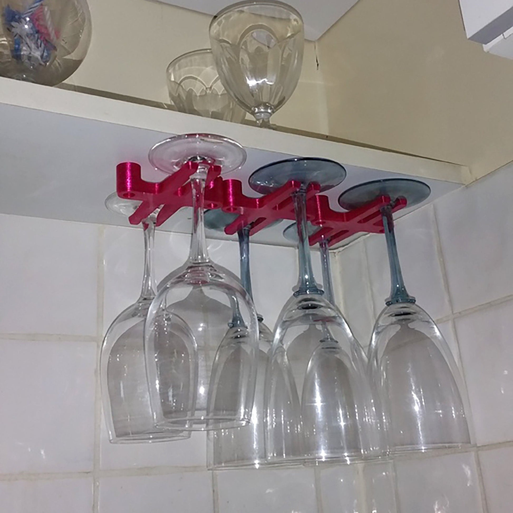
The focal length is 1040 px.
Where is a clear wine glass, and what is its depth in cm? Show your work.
Location: (311, 347)
Edge pixels: (298, 158), (319, 460)
Span in pixels = √((319 - 298)² + (460 - 158)²) = 303 px
Real span ≈ 19.6 cm
Distance from the camera = focal length × real span / span in pixels = 1040 × 19.6 / 303 = 67.3 cm
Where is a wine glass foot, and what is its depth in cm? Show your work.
Location: (297, 174)
Edge pixels: (249, 178), (344, 170)
Span in pixels = √((344 - 249)² + (178 - 170)²) = 95 px
Real span ≈ 6.5 cm
Distance from the camera = focal length × real span / span in pixels = 1040 × 6.5 / 95 = 71.2 cm
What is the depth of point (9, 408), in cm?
71.5
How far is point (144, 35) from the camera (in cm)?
86.4
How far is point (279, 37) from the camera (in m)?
0.78
